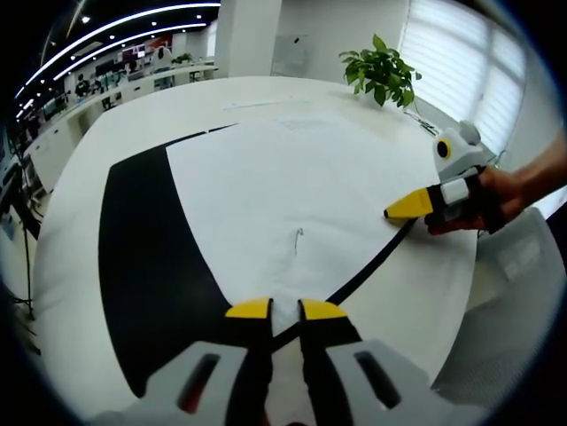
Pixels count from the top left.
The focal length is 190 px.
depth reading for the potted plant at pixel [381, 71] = 0.568 m
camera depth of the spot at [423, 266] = 0.160 m
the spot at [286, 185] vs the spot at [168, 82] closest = the spot at [286, 185]
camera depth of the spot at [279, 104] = 0.446 m
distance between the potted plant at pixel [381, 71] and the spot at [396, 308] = 0.897 m
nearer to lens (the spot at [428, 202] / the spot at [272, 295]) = the spot at [272, 295]
